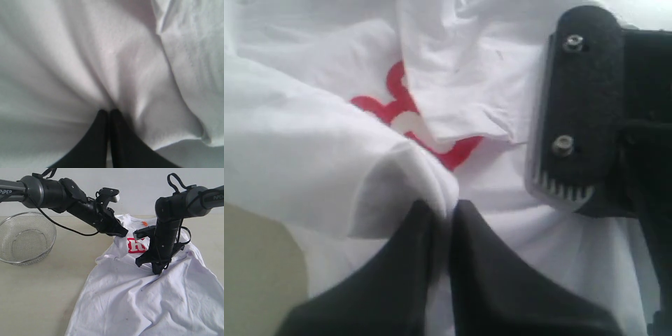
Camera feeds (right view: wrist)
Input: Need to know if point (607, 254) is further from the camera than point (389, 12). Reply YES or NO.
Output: NO
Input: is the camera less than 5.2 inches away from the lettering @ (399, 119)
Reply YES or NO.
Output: NO
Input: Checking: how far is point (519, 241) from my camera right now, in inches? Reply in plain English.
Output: About 8.8 inches.
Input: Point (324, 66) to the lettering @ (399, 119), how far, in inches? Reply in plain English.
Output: Best guess: 2.5 inches.
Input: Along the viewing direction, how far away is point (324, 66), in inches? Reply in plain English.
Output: The depth is 9.3 inches.
